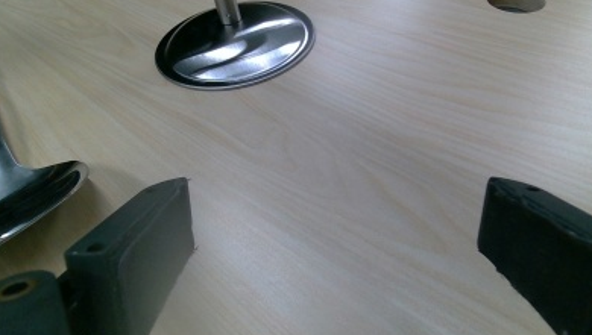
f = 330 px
The straight-line distance between the spatula blade at <22, 194> and the surface at <357, 282> is 0.20 m.
In this image, the depth of the spatula blade at <22, 194> is roughly 0.20 m.
Measured from the camera, the farther of the surface at <504, 15> and the surface at <330, 126> is the surface at <504, 15>.
Comparing the surface at <357, 282> with the surface at <407, 8>, the nearer to the camera is the surface at <357, 282>.
Seen from the camera, the surface at <64, 135> lies at a depth of 0.25 m.
The surface at <529, 125> lies at roughly 0.20 m from the camera.
